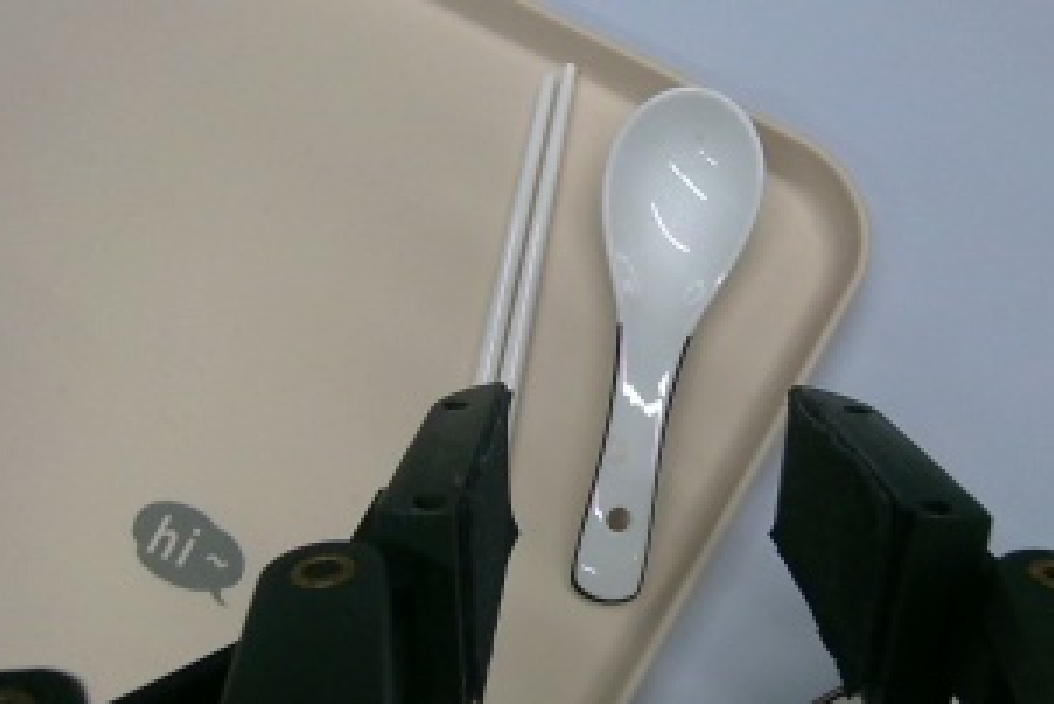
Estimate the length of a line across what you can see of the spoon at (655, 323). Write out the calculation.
Actual size: about 13.7 cm
Opposite edges: (600, 600), (702, 88)
Apparent size = sqrt((702 - 600)^2 + (600 - 88)^2) = 522 px
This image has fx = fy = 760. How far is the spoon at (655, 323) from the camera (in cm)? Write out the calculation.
Depth = focal length * actual size / apparent size = 760 * 13.7 / 522 = 19.9 cm
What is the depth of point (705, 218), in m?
0.204
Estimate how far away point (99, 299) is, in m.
0.210
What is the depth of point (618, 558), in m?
0.186
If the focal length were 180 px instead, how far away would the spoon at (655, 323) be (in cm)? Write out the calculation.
Depth = focal length * actual size / apparent size = 180 * 13.7 / 522 = 4.7 cm
